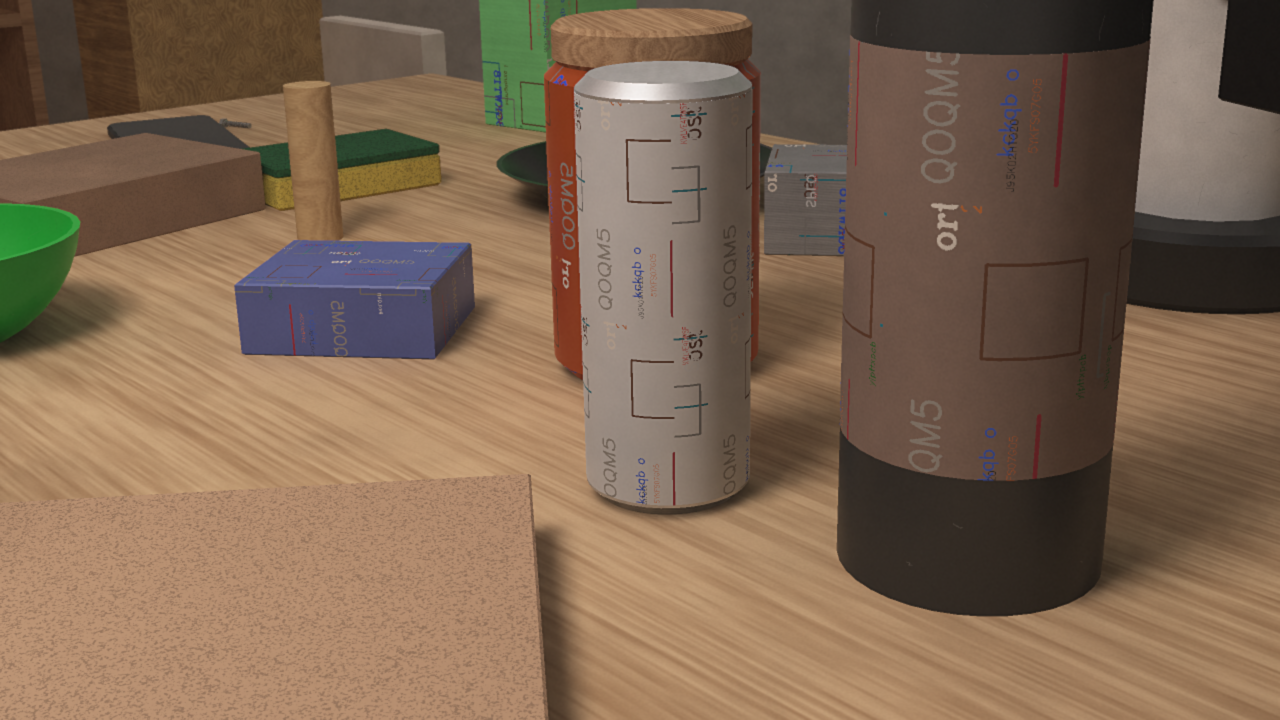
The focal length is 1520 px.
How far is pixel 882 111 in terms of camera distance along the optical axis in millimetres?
383

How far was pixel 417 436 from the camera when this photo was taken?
54.0cm

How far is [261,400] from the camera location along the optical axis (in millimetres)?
578

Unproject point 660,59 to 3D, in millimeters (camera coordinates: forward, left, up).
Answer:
(534, -7, 105)

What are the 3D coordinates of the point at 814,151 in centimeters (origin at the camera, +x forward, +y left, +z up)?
(79.0, -9.1, 10.8)

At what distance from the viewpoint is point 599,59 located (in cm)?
53.8

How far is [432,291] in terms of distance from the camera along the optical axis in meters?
0.611

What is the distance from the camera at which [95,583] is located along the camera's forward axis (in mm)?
392

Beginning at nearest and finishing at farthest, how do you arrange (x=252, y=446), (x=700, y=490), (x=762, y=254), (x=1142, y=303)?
(x=700, y=490) → (x=252, y=446) → (x=1142, y=303) → (x=762, y=254)

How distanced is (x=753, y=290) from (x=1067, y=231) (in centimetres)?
21.6

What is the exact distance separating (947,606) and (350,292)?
299mm

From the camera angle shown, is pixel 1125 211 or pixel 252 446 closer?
pixel 1125 211

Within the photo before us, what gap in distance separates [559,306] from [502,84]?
0.542 metres

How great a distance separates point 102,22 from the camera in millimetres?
2454

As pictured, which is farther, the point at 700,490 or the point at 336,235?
the point at 336,235

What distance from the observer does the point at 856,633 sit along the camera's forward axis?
40.3 centimetres

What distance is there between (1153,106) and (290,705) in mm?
488
